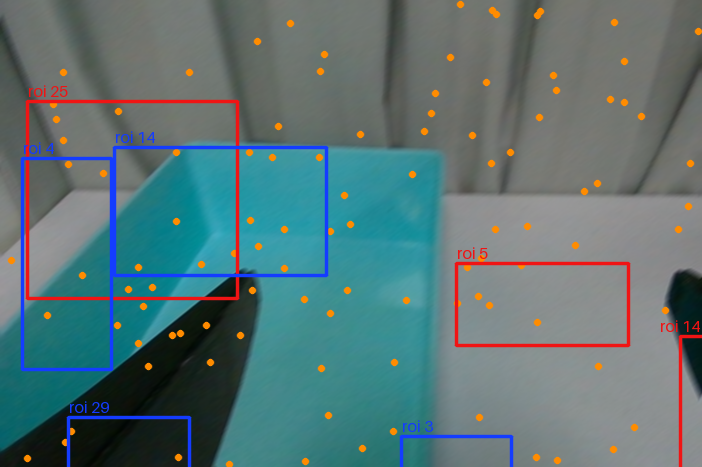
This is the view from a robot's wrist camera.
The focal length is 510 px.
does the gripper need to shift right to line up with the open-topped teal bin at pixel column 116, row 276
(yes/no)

No

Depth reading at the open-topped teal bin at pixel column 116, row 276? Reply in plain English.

I'd say 14.6 inches.

